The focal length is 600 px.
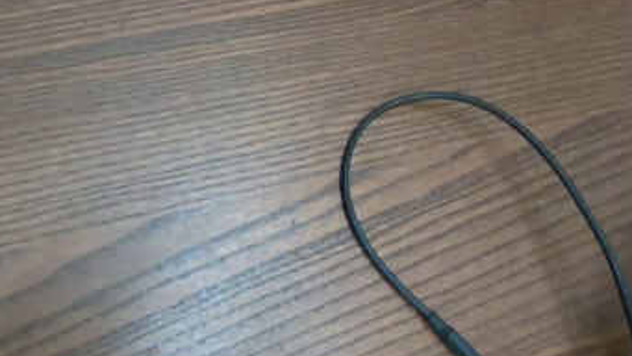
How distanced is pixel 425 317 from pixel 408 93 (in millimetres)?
123

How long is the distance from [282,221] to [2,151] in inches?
5.40

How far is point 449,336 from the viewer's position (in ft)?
1.02

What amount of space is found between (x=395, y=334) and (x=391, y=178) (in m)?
0.08

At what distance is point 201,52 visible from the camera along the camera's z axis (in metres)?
0.32

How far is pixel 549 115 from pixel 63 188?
274mm

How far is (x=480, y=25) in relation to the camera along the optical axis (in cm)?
37.2

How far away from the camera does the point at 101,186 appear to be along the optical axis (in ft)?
0.92

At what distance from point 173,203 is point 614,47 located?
0.956 feet

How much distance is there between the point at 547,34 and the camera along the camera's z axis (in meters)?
0.39

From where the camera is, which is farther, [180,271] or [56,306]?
[180,271]

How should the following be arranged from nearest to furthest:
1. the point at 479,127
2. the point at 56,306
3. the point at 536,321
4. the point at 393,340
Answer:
the point at 56,306, the point at 393,340, the point at 536,321, the point at 479,127

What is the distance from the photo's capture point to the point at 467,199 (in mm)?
338

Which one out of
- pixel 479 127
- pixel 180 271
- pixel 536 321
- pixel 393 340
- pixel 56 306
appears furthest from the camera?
pixel 479 127

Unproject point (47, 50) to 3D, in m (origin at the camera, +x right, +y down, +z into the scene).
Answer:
(-0.132, -0.062, 0.291)

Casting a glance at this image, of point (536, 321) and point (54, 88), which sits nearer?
point (54, 88)

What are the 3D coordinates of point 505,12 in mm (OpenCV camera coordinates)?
(112, -98, 381)

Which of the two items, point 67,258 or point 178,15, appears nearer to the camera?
point 67,258

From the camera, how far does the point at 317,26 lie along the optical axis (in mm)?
340

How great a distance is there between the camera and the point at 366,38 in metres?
0.35

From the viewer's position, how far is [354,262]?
12.15 inches

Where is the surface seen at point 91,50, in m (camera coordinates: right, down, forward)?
(-0.112, -0.063, 0.298)

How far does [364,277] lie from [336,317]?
2.6 cm
